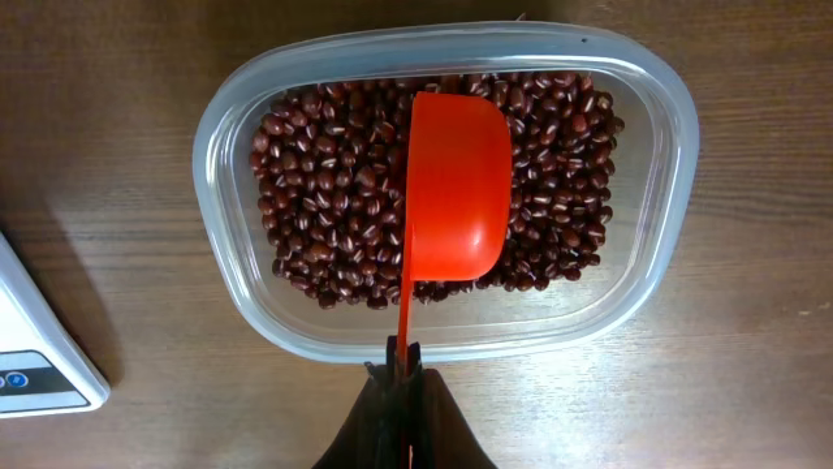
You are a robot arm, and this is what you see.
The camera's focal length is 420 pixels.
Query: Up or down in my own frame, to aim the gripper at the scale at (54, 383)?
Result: down
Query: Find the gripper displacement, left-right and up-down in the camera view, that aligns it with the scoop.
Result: 0.5 inches to the right and 1.3 inches up
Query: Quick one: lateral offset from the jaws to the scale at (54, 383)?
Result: 8.5 inches to the left
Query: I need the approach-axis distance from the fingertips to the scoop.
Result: 1.7 inches
